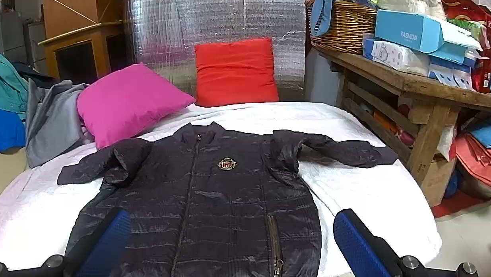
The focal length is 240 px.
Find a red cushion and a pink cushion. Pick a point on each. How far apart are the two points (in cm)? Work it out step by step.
Red cushion: pixel (235, 72), depth ≈ 120.0 cm
Pink cushion: pixel (127, 101), depth ≈ 83.8 cm
Offset in the image plane ≈ 45.1 cm
Depth offset = 120.0 − 83.8 = 36.2 cm
Total distance = √(offset in the image plane² + depth offset²) = √(45.1² + 36.2²) = 57.8 cm
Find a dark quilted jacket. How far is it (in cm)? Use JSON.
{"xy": [220, 260], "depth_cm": 37.7}
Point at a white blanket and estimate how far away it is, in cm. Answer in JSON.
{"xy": [30, 222], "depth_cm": 47.2}
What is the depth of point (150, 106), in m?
0.846
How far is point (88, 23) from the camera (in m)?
1.021
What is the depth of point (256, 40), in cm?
124.7
